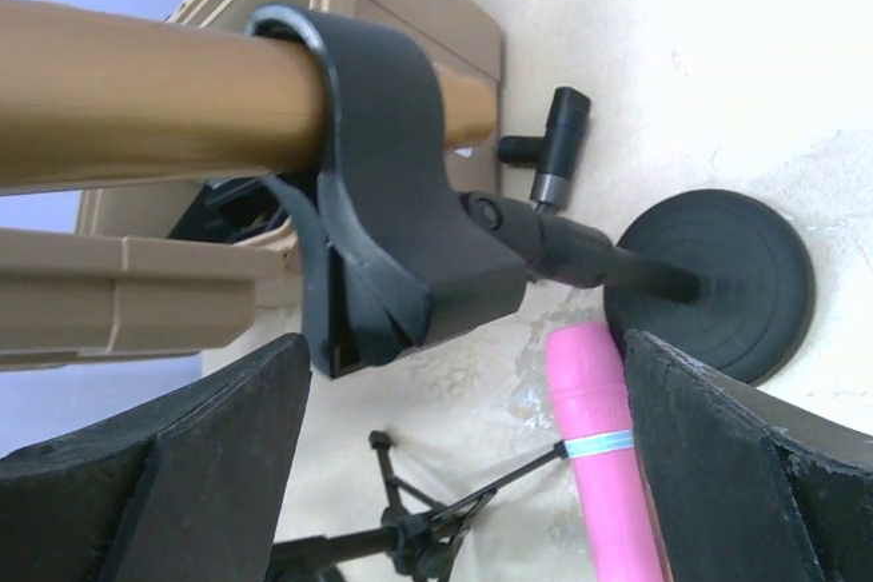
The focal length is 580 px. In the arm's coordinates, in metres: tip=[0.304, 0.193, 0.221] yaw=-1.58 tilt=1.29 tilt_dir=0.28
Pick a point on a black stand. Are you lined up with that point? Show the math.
Black stand: pixel (421, 538)
Going straight down, the gripper lands at: (755, 432)
Error right in the image: about -0.183 m
Error up in the image: about -0.054 m
Image right, in the arm's axes = (cos(yaw), sin(yaw)) = (cos(-1.58), sin(-1.58)) = (-0.009, -1.000)
Image up, in the arm's axes = (-sin(yaw), cos(yaw)) = (1.000, -0.009)
Move = error right * image right + error up * image up = -0.183 * (-0.009, -1.000) + (-0.054) * (1.000, -0.009) = (-0.052, 0.183) m
New position = tip + move = (0.304, 0.193) + (-0.052, 0.183) = (0.252, 0.376) m
Length of the move = sqrt((-0.052)^2 + 0.183^2) = 0.190 m
Lined up (within 0.02 m)? 0.190 >= 0.02, so no
